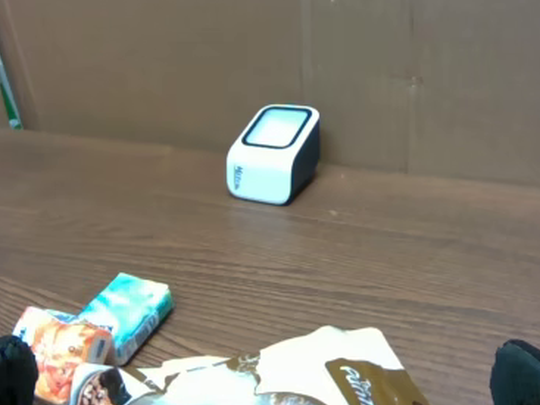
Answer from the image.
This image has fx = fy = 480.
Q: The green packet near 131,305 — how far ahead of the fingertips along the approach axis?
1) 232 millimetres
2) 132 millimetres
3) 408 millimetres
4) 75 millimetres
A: 1) 232 millimetres
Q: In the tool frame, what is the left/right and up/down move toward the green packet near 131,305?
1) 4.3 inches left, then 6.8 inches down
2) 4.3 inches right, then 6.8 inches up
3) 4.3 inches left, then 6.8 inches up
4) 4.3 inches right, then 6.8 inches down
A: 1) 4.3 inches left, then 6.8 inches down
